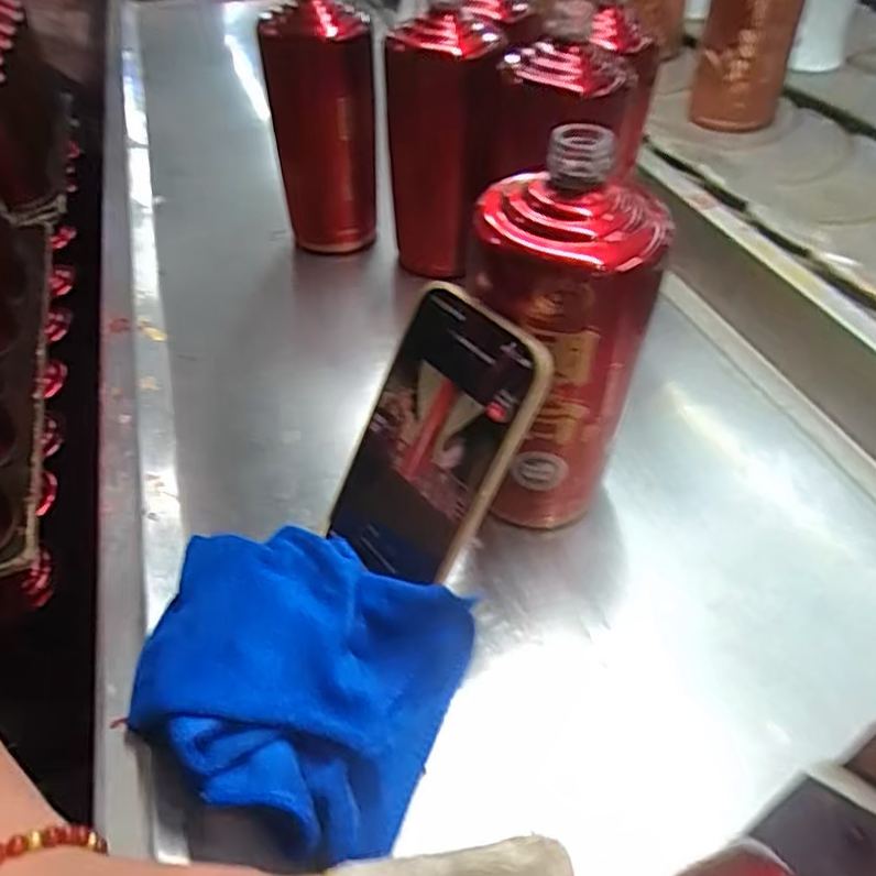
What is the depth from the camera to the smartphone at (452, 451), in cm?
31.7
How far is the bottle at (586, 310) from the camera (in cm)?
33.5
